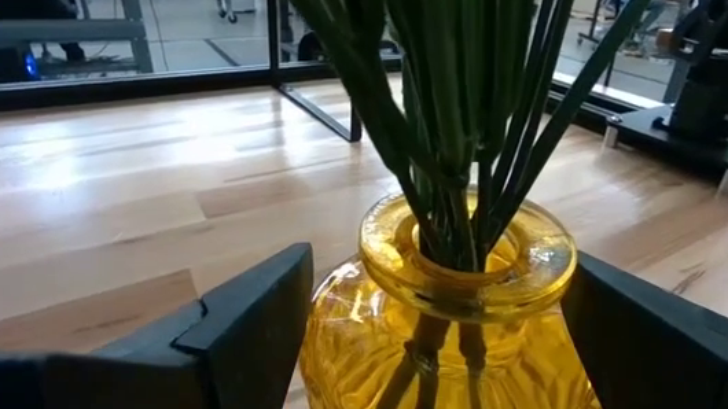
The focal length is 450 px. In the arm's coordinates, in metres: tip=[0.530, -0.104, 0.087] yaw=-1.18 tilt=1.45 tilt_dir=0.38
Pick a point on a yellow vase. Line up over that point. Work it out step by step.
Yellow vase: pixel (506, 389)
Spot straight below the gripper: below the image
Offset right in the image ≈ 0.011 m
Offset up in the image ≈ -0.028 m, after correcting for the viewing angle (in raw pixels, the point is above the landing spot)
Image right, in the arm's axes = (cos(yaw), sin(yaw)) = (cos(-1.18), sin(-1.18)) = (0.381, -0.925)
Image up, in the arm's axes = (-sin(yaw), cos(yaw)) = (0.925, 0.381)
Move = offset right × image right + offset up × image up = 0.011 × (0.381, -0.925) + (-0.028) × (0.925, 0.381) = (-0.022, -0.021) m
Goal = tip + move = (0.530, -0.104) + (-0.022, -0.021) = (0.508, -0.125) m
Distance to move = √((-0.022)² + (-0.021)²) = 0.030 m
Lined up already (within 0.02 m)? 0.030 ≥ 0.02, so no
